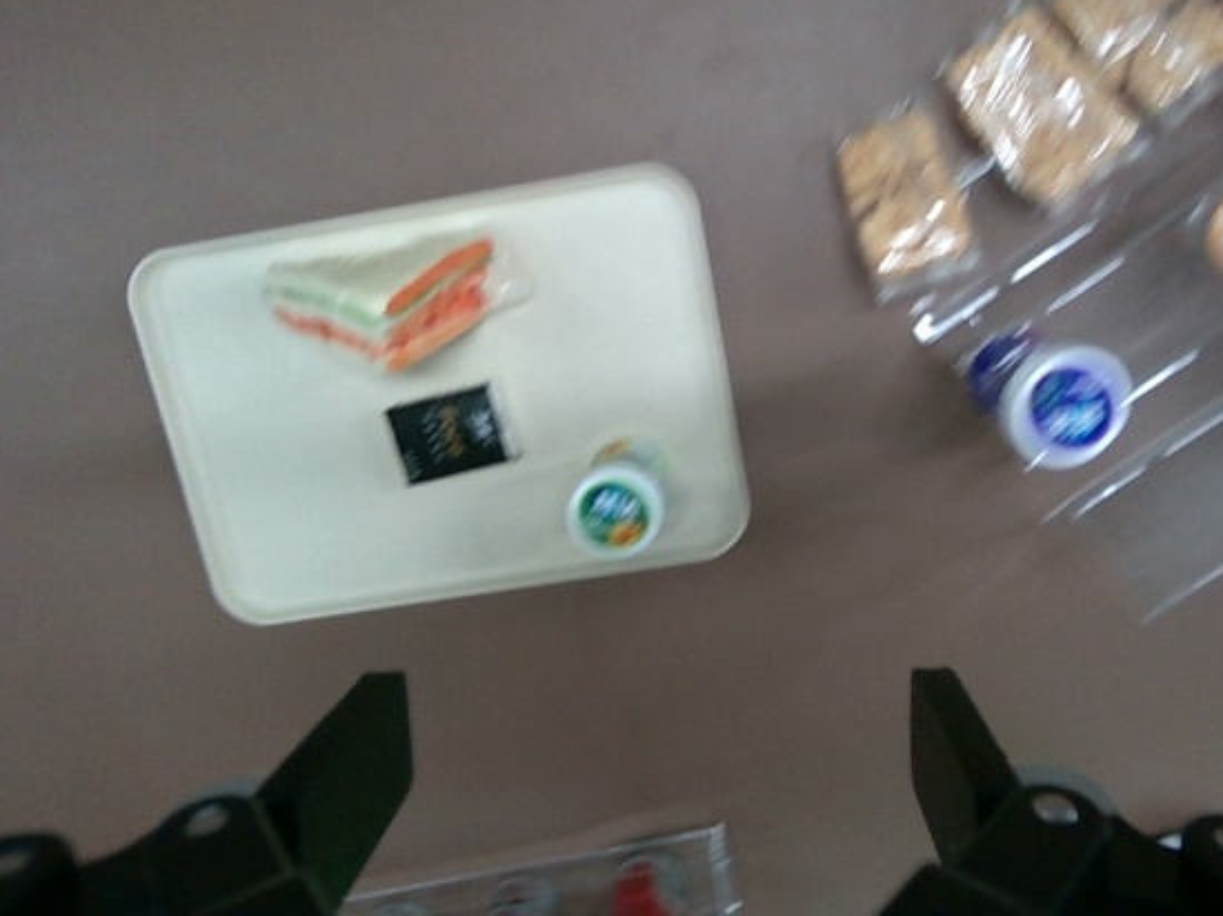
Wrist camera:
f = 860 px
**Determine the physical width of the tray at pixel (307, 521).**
From the image, the width of the tray at pixel (307, 521) is estimated at 27.0 centimeters.

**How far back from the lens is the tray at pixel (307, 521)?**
The tray at pixel (307, 521) has a depth from the camera of 59.8 centimeters.

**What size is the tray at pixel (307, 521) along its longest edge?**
The longest measurement of the tray at pixel (307, 521) is around 38.7 centimeters.

